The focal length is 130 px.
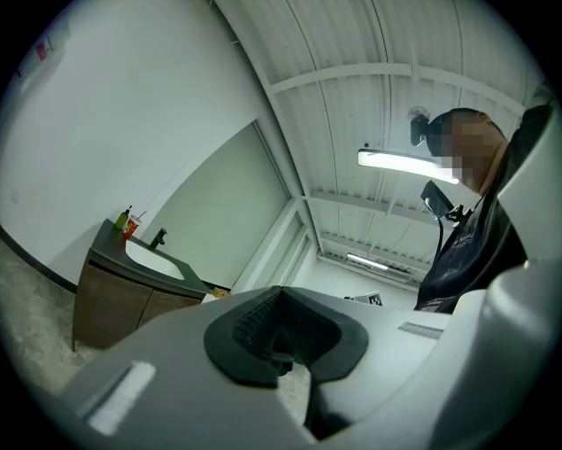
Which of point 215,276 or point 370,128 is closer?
point 370,128

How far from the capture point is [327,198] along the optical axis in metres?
2.352

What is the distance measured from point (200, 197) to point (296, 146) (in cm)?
147.7

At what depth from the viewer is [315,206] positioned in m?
2.890

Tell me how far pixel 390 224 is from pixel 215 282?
3.159 metres

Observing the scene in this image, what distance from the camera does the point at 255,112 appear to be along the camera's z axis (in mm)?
1266

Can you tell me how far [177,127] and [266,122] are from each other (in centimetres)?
108.7

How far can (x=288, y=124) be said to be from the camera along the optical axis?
1.507m

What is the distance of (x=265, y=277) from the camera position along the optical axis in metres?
2.691

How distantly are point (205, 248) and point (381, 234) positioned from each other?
327.6cm

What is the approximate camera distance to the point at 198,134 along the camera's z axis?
2.960 feet

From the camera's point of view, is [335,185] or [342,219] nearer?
[335,185]

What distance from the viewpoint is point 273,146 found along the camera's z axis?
174.7 cm

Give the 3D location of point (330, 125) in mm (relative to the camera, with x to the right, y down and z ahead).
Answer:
(615, -1225, 1371)

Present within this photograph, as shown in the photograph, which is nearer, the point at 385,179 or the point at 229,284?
the point at 385,179

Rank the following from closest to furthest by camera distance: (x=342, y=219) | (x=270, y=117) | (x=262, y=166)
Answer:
(x=270, y=117)
(x=262, y=166)
(x=342, y=219)

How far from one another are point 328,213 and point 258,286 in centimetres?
219.6

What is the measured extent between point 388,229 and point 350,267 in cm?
213.6

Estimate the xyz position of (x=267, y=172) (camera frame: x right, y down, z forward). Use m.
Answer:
(-0.202, -0.808, 1.961)

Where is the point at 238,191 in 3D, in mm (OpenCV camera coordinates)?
(-544, -426, 1642)

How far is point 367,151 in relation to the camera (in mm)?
1154

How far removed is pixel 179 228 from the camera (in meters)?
1.157

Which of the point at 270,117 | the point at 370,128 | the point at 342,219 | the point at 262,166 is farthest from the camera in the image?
the point at 342,219
